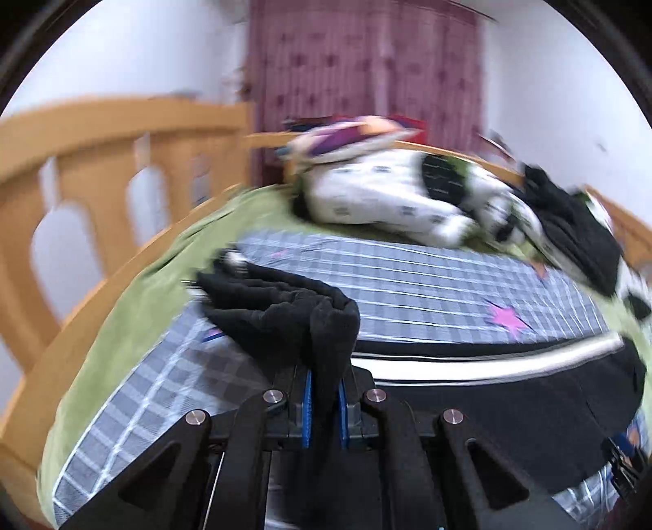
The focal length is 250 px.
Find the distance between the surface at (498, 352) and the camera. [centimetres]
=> 30.9 cm, roughly.
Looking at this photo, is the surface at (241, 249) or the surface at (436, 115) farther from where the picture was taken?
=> The surface at (436, 115), it's more distant.
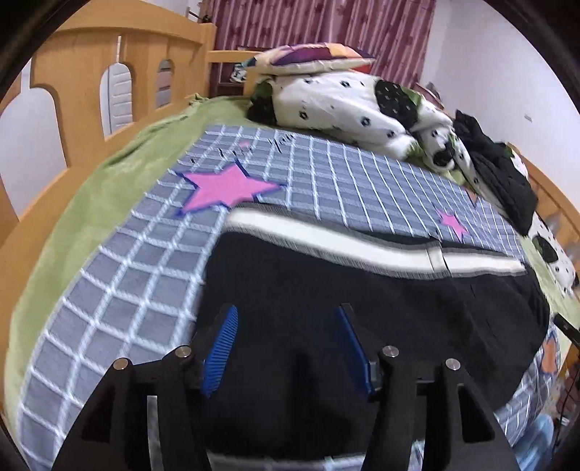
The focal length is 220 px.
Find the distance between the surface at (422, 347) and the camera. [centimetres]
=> 16.1 cm, roughly.
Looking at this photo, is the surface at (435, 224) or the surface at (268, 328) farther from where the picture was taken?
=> The surface at (435, 224), it's more distant.
